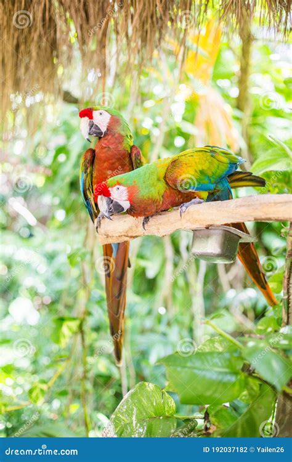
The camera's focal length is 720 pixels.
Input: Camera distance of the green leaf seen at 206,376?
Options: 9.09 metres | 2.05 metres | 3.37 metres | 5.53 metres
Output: 2.05 metres
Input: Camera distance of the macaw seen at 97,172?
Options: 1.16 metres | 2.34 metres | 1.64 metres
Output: 2.34 metres
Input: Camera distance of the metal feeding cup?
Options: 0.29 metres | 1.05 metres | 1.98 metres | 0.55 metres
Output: 1.98 metres
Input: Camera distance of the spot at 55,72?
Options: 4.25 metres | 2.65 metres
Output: 2.65 metres
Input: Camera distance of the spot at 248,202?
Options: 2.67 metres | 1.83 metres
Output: 1.83 metres
